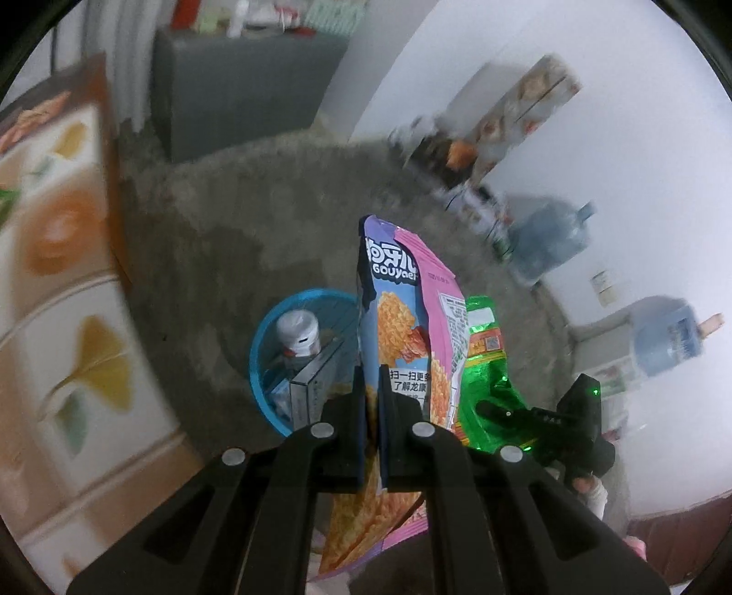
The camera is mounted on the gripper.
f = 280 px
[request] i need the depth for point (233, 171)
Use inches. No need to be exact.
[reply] Estimated at 27 inches.
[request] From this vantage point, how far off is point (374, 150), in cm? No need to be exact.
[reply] It's 102 centimetres away.
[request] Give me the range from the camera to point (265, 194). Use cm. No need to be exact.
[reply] Its depth is about 71 centimetres.
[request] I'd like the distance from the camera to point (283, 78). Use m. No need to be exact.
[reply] Approximately 0.59 metres.
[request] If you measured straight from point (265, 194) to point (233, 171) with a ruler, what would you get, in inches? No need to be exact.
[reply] I get 5 inches.
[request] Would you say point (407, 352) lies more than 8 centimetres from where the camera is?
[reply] yep
